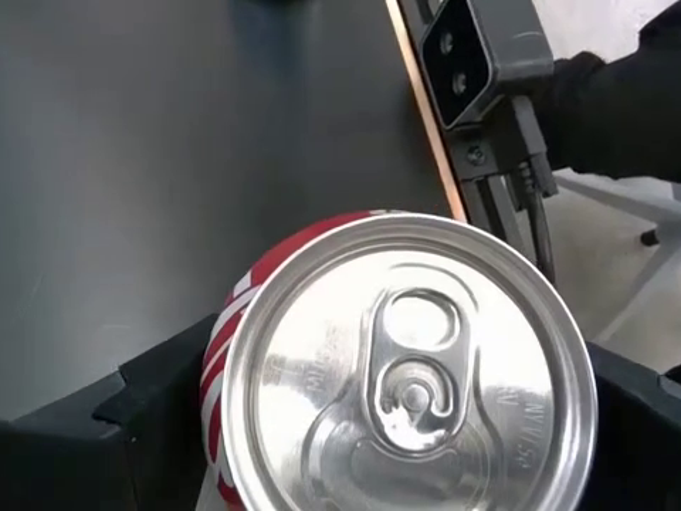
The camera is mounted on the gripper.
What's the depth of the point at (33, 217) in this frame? 18.1 cm or so.
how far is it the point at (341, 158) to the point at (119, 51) Somewhere around 10.9 cm.
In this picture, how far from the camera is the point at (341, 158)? The depth is 20.2 cm.
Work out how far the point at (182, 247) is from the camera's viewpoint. It's about 18.5 cm away.
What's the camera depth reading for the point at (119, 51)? The camera is 20.1 cm from the point at (119, 51).
